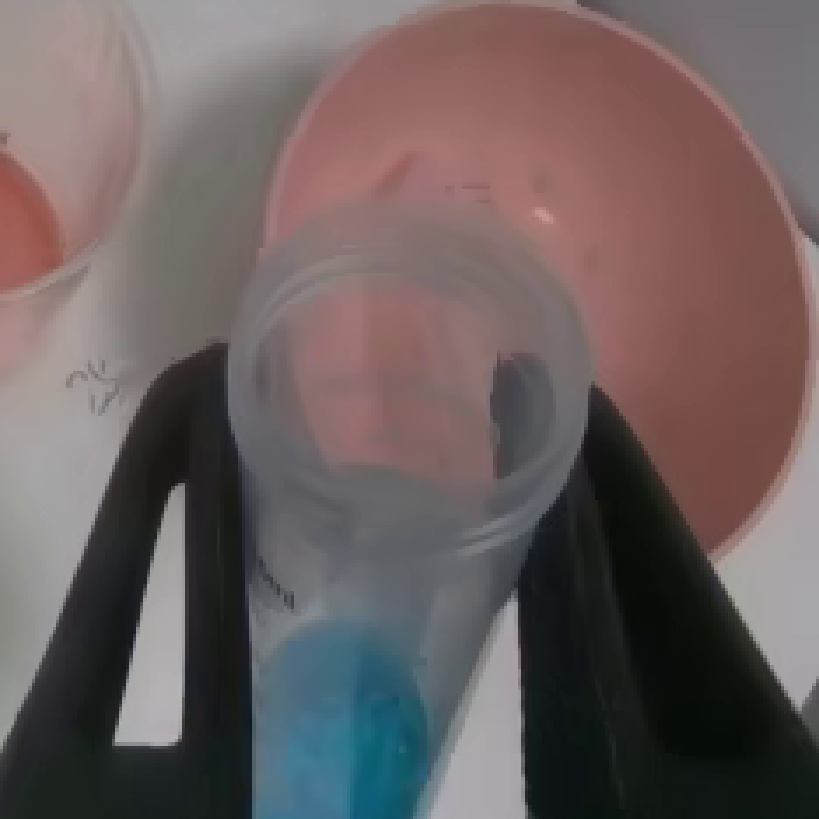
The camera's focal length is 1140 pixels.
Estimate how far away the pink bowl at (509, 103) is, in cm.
29.2
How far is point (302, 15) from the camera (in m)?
0.344
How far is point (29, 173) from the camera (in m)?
0.305
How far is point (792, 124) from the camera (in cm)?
36.4
